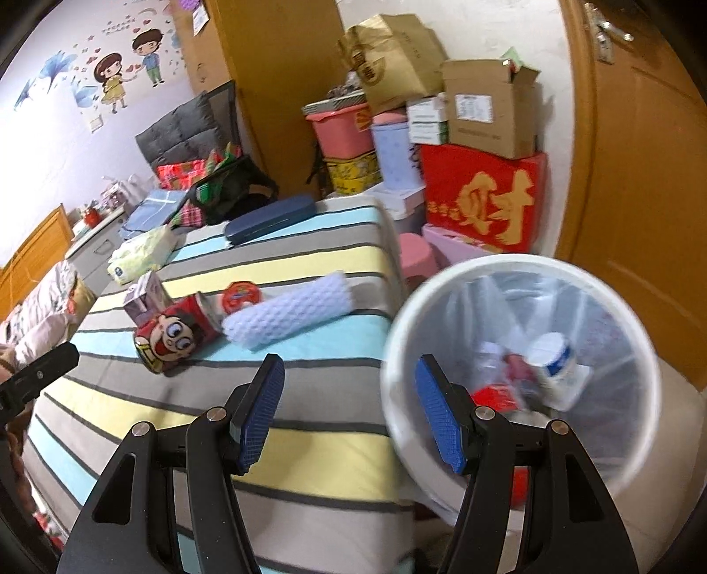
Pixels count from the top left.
depth at pixel <458, 72> = 515 millimeters
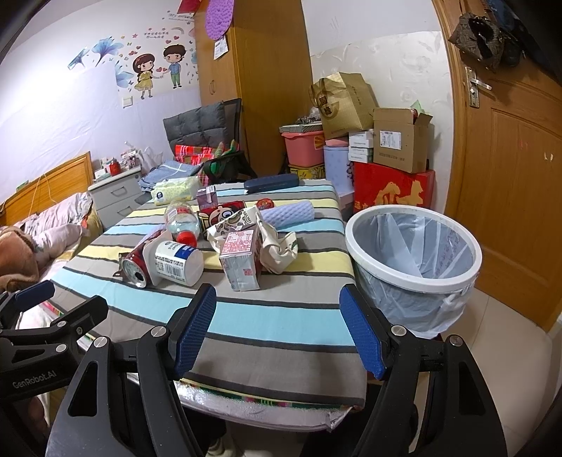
depth at pixel <330, 129> = 994 millimeters
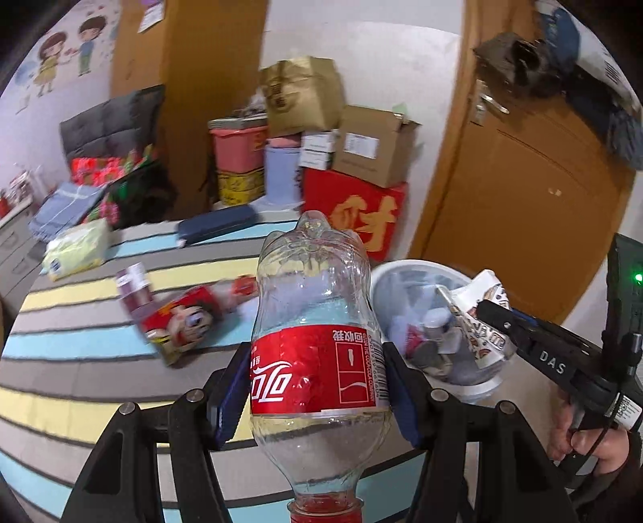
depth at pixel <132, 171> = 520 millimeters
